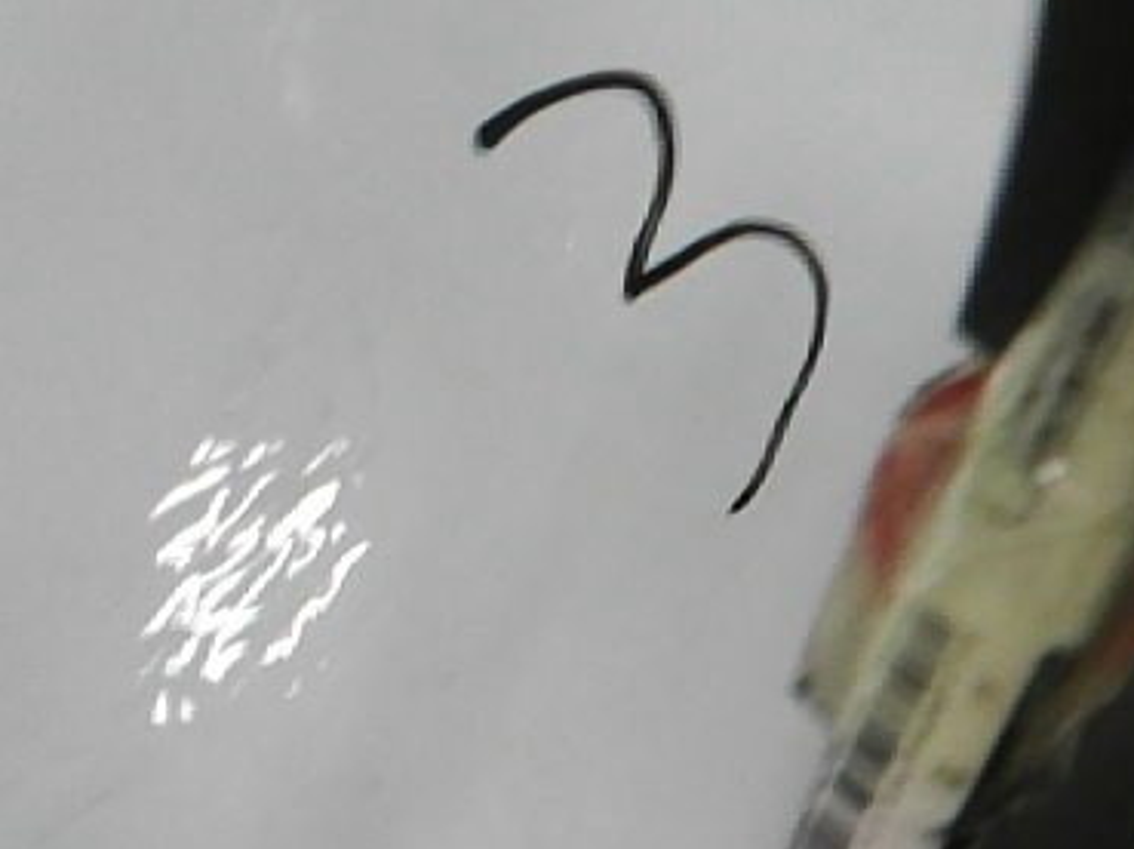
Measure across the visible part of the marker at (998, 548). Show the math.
Real size ≈ 2.6 cm
Opposite edges: (880, 465), (1133, 645)
Size in pixels = √((1133 - 880)² + (645 - 465)²) = 310 px
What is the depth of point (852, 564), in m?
0.13
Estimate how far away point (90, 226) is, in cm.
23.1
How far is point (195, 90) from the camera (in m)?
0.24
